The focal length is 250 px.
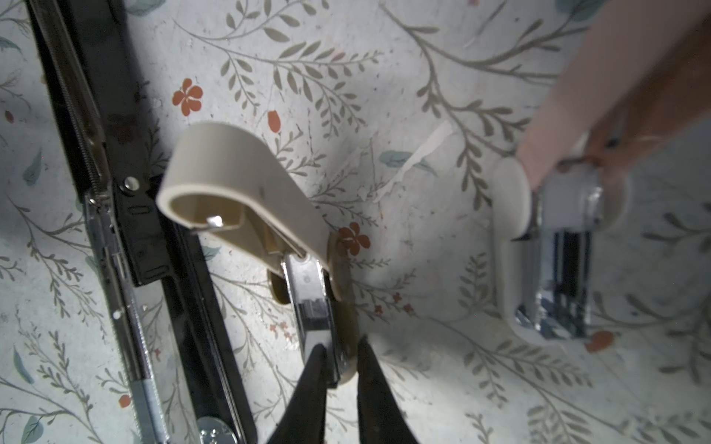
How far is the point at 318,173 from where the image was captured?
11.4cm

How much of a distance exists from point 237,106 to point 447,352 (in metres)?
0.14

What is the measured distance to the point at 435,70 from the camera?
0.10 metres

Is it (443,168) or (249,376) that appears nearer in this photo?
(443,168)

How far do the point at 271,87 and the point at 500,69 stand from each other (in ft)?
0.31

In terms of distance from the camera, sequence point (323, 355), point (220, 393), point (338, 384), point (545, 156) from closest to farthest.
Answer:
1. point (545, 156)
2. point (323, 355)
3. point (338, 384)
4. point (220, 393)

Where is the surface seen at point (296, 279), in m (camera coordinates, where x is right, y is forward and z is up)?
(-0.018, 0.097, -0.023)

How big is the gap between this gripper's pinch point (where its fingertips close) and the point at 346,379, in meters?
0.02

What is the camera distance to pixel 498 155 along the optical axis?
0.319 feet

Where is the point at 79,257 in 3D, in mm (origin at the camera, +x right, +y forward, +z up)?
(-160, 152, -24)

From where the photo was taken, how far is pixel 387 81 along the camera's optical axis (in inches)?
4.07

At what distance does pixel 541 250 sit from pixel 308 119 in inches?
3.97

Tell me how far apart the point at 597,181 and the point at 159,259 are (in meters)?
0.17

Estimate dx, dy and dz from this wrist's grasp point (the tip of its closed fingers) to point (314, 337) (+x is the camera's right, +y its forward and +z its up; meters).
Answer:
(-0.010, 0.006, 0.005)

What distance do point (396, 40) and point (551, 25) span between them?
54mm

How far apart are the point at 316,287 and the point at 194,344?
0.08 m

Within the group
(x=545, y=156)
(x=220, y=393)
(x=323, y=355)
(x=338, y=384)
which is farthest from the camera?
(x=220, y=393)

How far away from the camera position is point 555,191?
0.08m

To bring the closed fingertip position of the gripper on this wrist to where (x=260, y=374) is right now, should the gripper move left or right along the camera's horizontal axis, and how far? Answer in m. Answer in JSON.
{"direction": "left", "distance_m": 0.042}

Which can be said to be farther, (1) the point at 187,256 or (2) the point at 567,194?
(1) the point at 187,256

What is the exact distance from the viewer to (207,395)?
0.13 metres

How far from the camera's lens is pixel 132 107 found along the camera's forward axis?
0.12 m

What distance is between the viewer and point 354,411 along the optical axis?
121mm

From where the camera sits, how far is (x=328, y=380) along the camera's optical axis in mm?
99

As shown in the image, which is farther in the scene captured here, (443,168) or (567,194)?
(443,168)

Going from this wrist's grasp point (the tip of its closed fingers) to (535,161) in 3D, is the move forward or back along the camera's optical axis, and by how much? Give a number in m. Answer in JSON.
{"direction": "back", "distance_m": 0.025}

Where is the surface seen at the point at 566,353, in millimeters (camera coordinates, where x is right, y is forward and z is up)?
(89, 99, -51)
